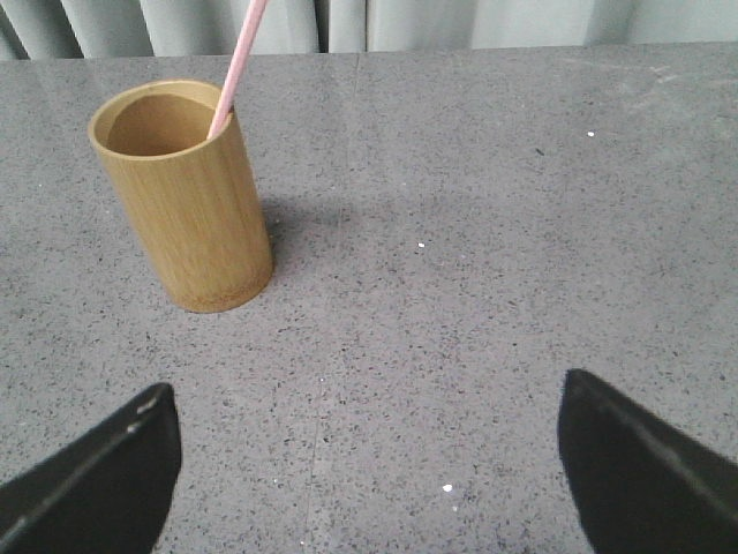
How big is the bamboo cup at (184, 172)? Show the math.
True span ≈ 14.6 cm
Opposite edges: (142, 85), (245, 300)
Apparent span = √((245 - 142)² + (300 - 85)²) = 238 px
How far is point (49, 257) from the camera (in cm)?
43.0
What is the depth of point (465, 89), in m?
0.57
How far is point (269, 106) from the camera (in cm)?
56.2
